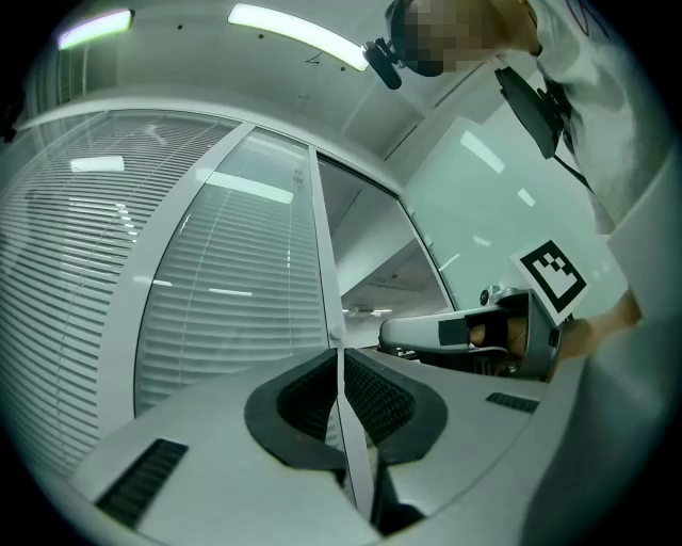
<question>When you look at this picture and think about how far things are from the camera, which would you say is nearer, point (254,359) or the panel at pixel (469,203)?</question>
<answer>Point (254,359).</answer>
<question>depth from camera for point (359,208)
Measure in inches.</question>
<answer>108.5 inches.</answer>
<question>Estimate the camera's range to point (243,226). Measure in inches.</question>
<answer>15.7 inches.</answer>
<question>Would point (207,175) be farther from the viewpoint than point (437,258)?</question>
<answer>No.</answer>
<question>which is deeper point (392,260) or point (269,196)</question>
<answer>Point (392,260).</answer>
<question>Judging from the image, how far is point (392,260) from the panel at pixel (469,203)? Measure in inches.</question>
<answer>52.8 inches.</answer>
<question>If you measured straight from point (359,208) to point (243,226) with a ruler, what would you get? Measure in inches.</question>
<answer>104.1 inches.</answer>
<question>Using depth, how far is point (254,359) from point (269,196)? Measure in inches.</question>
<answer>19.7 inches.</answer>
